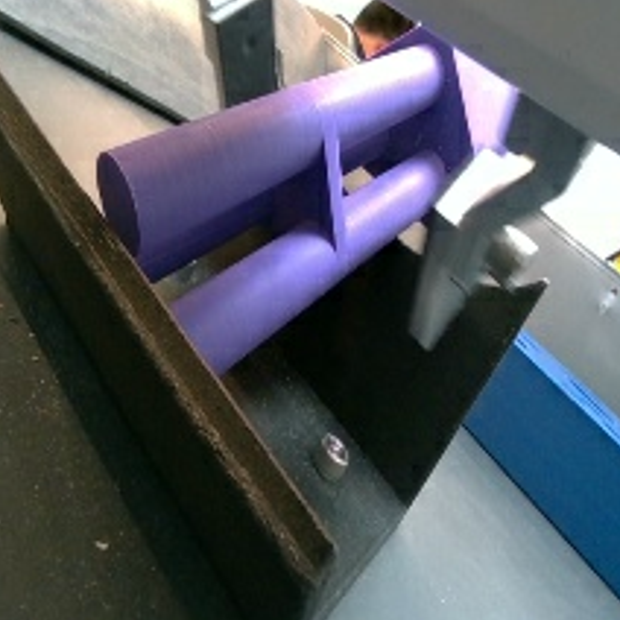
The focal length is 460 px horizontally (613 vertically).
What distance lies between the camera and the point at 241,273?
10.6 centimetres

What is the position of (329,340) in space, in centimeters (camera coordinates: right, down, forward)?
(0.7, 0.8, 16.1)

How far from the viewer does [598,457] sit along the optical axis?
24.9cm

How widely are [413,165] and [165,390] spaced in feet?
0.351

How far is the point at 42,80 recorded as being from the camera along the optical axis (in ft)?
0.783

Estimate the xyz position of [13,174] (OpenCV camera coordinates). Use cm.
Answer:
(-6.1, -2.1, 9.3)

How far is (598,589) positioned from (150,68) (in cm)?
38.1

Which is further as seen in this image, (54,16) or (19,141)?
(54,16)

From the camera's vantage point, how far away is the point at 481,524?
0.197 m

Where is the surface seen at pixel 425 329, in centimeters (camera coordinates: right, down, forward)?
(3.4, 0.4, 13.6)

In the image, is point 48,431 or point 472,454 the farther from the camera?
point 472,454

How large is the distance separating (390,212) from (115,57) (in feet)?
0.882

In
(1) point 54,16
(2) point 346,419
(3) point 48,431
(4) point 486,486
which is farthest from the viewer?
(1) point 54,16

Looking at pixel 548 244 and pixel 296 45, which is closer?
pixel 548 244

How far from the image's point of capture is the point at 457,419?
0.465 ft

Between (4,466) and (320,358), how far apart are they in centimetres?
10.1

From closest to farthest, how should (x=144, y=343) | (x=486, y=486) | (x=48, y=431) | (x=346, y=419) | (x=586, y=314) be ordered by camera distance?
(x=144, y=343) → (x=48, y=431) → (x=346, y=419) → (x=486, y=486) → (x=586, y=314)

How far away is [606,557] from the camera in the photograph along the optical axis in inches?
9.68

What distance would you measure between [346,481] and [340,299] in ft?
0.154

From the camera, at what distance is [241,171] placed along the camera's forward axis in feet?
0.314

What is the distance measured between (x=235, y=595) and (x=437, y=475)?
5.41 inches

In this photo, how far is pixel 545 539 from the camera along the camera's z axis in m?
0.234

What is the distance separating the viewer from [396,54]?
13.8 cm
